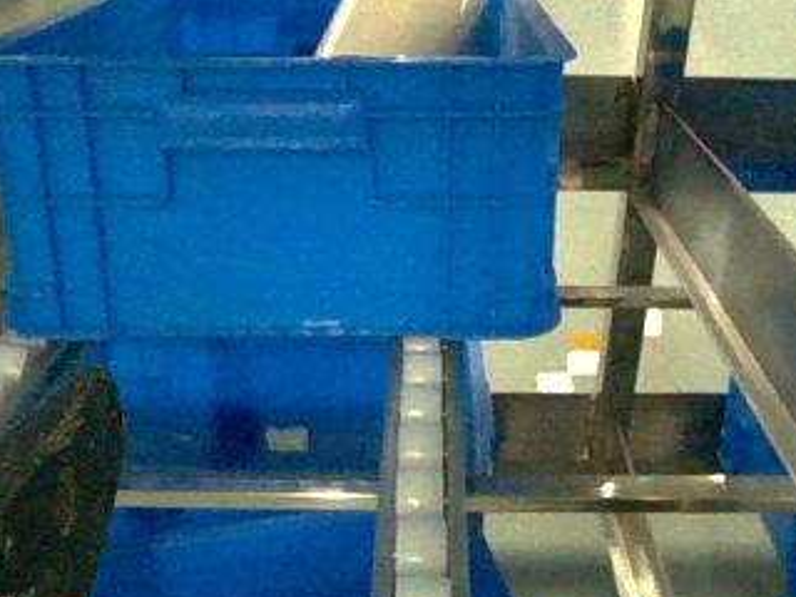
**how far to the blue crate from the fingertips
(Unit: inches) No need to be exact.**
18 inches in a straight line.

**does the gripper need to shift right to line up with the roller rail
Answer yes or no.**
No.

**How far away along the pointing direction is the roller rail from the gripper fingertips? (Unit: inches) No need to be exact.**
About 8 inches along the axis.

